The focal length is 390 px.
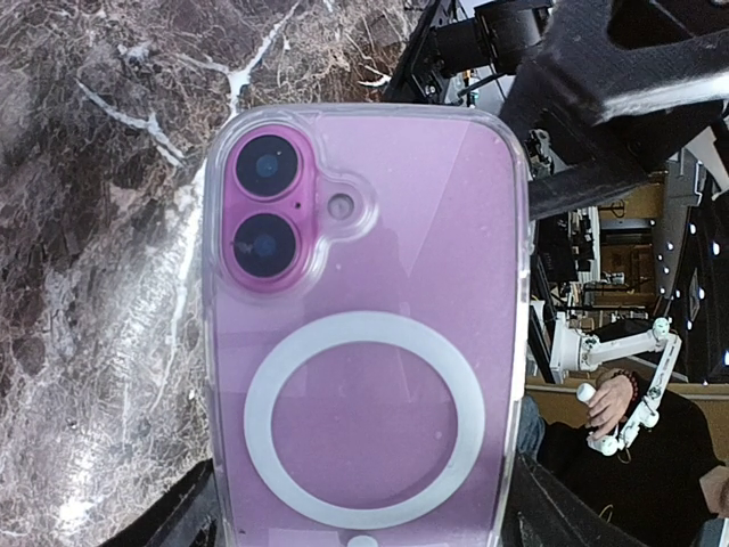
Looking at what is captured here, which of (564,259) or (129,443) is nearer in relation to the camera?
(129,443)

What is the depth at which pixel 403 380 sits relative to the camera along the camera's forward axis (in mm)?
83

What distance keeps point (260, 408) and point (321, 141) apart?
2.40 inches

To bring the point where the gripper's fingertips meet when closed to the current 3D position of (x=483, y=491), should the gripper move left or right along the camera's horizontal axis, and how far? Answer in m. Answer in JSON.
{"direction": "right", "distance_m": 0.029}

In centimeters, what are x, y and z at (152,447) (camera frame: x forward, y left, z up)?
(16.8, 10.3, -8.8)

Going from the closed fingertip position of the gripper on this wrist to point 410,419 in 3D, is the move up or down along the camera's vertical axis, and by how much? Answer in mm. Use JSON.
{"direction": "up", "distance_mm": 22}

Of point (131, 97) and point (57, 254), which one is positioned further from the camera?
point (131, 97)

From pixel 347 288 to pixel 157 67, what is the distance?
175 mm

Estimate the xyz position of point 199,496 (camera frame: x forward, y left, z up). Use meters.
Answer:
(0.074, 0.035, -0.050)

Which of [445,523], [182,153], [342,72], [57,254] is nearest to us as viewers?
[445,523]

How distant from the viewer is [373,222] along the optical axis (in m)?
0.08

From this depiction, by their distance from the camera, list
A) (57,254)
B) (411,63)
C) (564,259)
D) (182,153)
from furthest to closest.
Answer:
(564,259), (411,63), (182,153), (57,254)

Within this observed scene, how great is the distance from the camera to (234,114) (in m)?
0.21

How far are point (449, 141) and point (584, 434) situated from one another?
1054 mm

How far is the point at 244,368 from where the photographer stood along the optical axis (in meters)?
0.08

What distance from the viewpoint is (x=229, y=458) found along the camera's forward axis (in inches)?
3.31

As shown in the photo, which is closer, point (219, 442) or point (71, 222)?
point (219, 442)

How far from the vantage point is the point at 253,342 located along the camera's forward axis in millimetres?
84

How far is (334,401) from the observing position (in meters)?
0.08

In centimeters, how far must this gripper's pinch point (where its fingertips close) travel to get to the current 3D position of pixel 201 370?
13.3

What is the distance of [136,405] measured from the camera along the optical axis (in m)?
0.16

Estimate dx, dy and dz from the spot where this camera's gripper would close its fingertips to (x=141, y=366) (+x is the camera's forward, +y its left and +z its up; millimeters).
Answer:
(75, 106, 10)

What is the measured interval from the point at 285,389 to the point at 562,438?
1.05 meters

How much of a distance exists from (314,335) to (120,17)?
19.6 cm

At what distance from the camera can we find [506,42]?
1.107 ft

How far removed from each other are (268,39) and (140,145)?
0.12m

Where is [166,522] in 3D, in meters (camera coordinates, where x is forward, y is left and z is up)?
(0.060, 0.037, -0.049)
